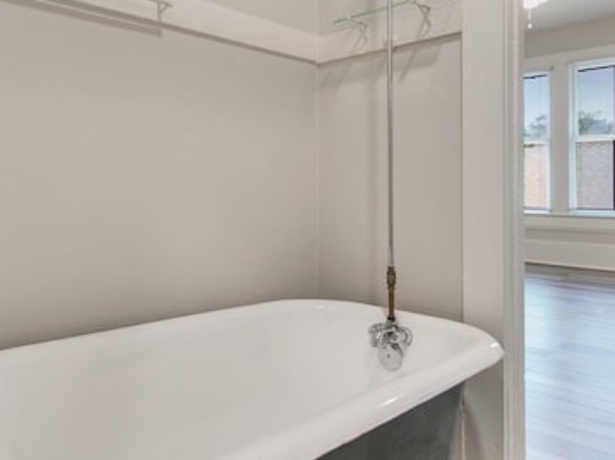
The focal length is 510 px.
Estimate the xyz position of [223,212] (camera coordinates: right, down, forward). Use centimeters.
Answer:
(-28, -6, 165)

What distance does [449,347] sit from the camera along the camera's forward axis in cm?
131

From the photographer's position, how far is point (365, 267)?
182 centimetres

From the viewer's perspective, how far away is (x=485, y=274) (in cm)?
146

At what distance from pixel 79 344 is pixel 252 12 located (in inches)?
46.7

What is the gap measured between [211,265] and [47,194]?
550 millimetres

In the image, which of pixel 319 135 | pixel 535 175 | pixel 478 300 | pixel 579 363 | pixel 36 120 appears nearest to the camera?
pixel 36 120

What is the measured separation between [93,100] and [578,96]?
5154 mm

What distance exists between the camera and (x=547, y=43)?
5290mm

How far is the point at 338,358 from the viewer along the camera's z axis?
4.97 ft

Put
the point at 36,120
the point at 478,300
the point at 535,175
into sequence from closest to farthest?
1. the point at 36,120
2. the point at 478,300
3. the point at 535,175

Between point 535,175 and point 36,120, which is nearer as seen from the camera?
point 36,120

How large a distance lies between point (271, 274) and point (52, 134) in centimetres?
86

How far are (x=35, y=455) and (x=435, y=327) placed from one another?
0.96 m

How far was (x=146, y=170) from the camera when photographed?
1443mm

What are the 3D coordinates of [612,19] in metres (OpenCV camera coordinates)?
(2.90, -2.02, 4.87)

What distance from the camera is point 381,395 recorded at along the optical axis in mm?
870

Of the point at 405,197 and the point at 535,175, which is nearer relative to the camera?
the point at 405,197

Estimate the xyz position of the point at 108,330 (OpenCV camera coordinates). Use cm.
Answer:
(-51, 25, 129)

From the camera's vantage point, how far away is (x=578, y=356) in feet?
8.64

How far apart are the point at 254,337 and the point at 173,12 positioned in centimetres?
98

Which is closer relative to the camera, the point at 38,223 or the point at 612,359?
the point at 38,223

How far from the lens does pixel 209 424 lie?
1.35m
